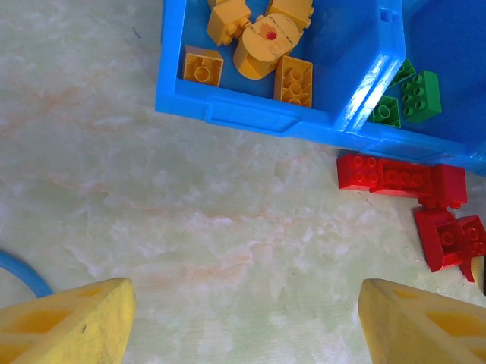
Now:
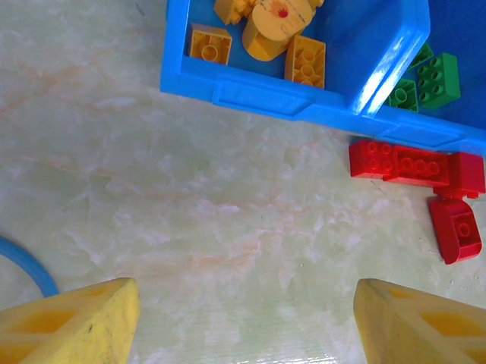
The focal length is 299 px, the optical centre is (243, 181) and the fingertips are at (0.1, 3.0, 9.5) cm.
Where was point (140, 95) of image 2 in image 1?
[136, 114]
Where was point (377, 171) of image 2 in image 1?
[363, 184]
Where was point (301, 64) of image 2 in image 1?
[290, 82]
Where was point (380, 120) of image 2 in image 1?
[363, 135]
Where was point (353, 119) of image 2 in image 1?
[339, 135]
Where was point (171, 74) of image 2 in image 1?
[166, 96]
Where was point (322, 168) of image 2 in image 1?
[311, 181]
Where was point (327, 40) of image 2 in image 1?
[314, 60]
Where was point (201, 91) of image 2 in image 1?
[194, 110]
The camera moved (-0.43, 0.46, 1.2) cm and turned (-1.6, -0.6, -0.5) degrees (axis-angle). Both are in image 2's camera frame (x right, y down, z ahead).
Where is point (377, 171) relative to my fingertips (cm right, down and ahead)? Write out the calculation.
In image 1: (363, 184)
Lens distortion: small
With the camera's turn undone = (363, 184) rotated by (1.6, 0.6, 0.5) degrees = (367, 177)
Disparity in x = 367 - 377 = -10 px
Pixels from centre = 367 - 243 = 124 px
Depth = (focal length * move right - pixels from centre * move ahead) / disparity = (299 * (-0.43) - 124 * 1.2) / (-10) = (-128.57 - 148.8) / (-10) = -277.37 / (-10) = 27.7 cm
Right of the camera = (x - centre x) * depth / focal length = (377 - 243) * 27.7 / 299 = 12.4 cm
Down from the camera = (y - centre y) * depth / focal length = (171 - 181) * 27.7 / 299 = -0.9 cm
Offset = (right, down, depth) - fingertips = (12.4, -0.9, 27.7) - (0.1, 3.0, 9.5) = (12.3, -3.9, 18.2) cm
Would the fingertips close on that exact spot? no
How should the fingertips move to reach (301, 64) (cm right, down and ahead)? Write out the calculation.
In image 1: (290, 82)
Lens distortion: small
With the camera's turn undone = (290, 82) rotated by (1.6, 0.6, 0.5) degrees = (295, 73)
Disparity in y = 73 - 64 = 9 px, too small to triangulate
Depth by eye: about 26.9 cm
Right of the camera: about 5.3 cm
Down from the camera: about -10.7 cm
Offset = (right, down, depth) - fingertips = (5.3, -10.7, 26.9) - (0.1, 3.0, 9.5) = (5.2, -13.7, 17.4) cm
Would the fingertips close on that exact spot? no
